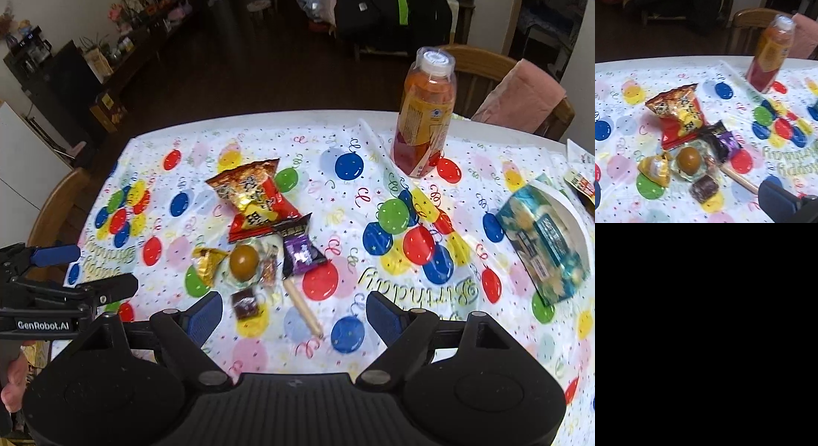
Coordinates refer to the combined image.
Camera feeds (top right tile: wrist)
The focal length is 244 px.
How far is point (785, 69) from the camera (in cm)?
62.8
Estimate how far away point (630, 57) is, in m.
1.68
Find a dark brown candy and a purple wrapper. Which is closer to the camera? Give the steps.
Dark brown candy: pixel (703, 186), depth ≈ 36.2 cm
Purple wrapper: pixel (725, 140), depth ≈ 41.1 cm
Comparison: 36.2 < 41.1
Closer: dark brown candy
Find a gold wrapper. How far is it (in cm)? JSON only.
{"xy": [655, 168], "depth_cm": 36.0}
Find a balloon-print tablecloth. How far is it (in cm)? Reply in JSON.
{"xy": [626, 217], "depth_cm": 33.8}
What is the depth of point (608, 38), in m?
1.82
